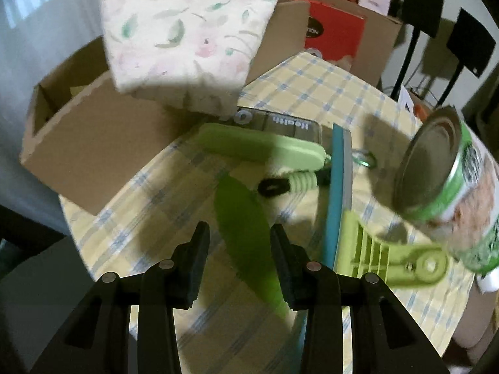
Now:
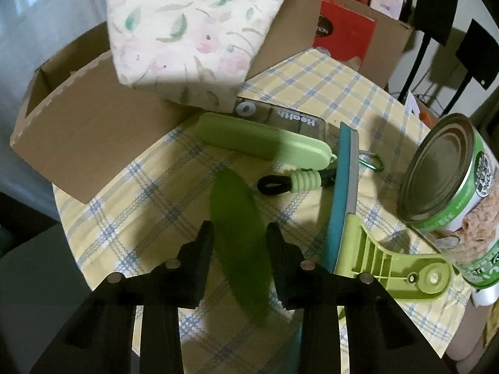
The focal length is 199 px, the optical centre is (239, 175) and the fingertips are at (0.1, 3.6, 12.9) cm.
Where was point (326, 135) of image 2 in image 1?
[320, 137]
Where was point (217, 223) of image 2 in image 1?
[222, 226]
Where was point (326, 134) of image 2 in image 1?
[320, 136]
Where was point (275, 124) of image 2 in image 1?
[271, 130]
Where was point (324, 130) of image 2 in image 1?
[318, 132]
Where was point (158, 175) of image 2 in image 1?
[164, 183]
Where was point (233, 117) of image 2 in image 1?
[231, 125]
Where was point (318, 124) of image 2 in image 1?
[312, 127]
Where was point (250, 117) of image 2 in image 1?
[247, 125]
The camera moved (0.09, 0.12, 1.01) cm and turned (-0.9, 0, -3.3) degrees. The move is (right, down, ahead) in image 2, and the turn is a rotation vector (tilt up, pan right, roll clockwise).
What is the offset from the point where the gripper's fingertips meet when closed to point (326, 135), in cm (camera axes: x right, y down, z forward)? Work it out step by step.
Same point in image 1: (320, 137)
Lens distortion: small
With the camera's turn undone = (320, 137) rotated by (0.9, 0, 3.3) degrees = (322, 138)
Parallax in x = 322 - 326 = -4 px, too small to triangulate
Depth by eye ≈ 14.1 cm
Right of the camera ≈ 6.7 cm
Down from the camera ≈ -3.1 cm
Offset = (right, down, depth) - fingertips = (6.7, -3.1, 14.1) - (0.1, 3.6, 12.9) = (6.6, -6.7, 1.2) cm
Between the fingers? no
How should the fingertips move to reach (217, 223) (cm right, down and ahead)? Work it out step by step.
Same point in image 1: (222, 226)
Lens distortion: small
With the camera's turn undone = (222, 226) rotated by (0.9, 0, 3.3) degrees = (219, 222)
Parallax in x = 219 - 217 = 2 px, too small to triangulate
Depth by eye ≈ 12.6 cm
Right of the camera = (x - centre x) · depth / focal length = (217 - 239) · 12.6 / 199 = -1.4 cm
Down from the camera = (y - centre y) · depth / focal length = (223 - 175) · 12.6 / 199 = 3.0 cm
Offset = (right, down, depth) - fingertips = (-1.4, 3.0, 12.6) - (0.1, 3.6, 12.9) = (-1.5, -0.6, -0.3) cm
Between the fingers? yes
